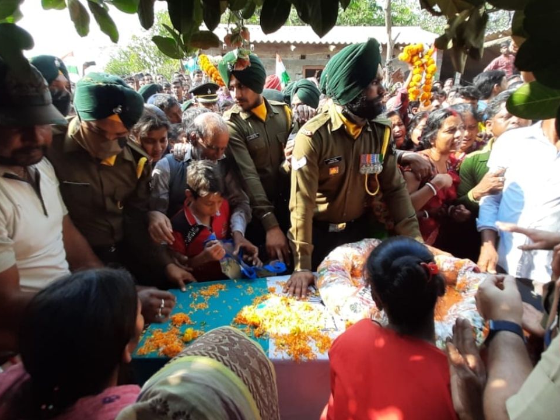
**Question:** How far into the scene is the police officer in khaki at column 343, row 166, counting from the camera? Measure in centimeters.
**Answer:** Its depth is about 158 cm.

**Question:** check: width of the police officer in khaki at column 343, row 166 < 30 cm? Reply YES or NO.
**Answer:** NO

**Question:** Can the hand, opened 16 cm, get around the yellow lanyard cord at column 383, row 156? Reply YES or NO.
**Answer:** YES

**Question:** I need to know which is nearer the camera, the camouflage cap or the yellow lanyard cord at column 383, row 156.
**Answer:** The camouflage cap, it seems.

